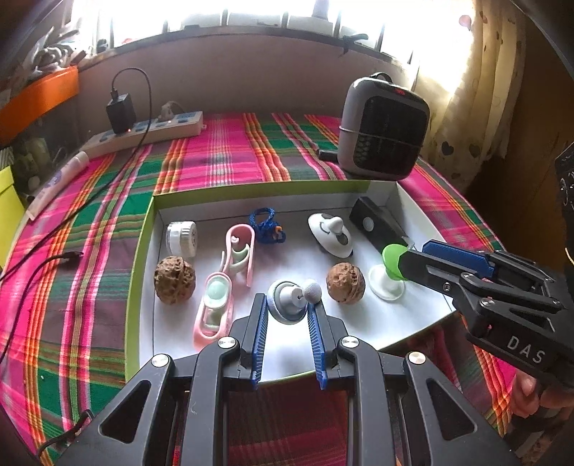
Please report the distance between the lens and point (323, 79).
Approximately 17.2 in.
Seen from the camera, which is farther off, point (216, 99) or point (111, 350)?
Point (216, 99).
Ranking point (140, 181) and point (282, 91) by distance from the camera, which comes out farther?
Point (282, 91).
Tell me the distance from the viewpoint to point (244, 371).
Approximately 2.7 in.
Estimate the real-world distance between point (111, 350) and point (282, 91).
Approximately 22.2 in.
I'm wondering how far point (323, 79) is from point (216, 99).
Approximately 10.5 in.
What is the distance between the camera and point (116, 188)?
Approximately 8.4 in.
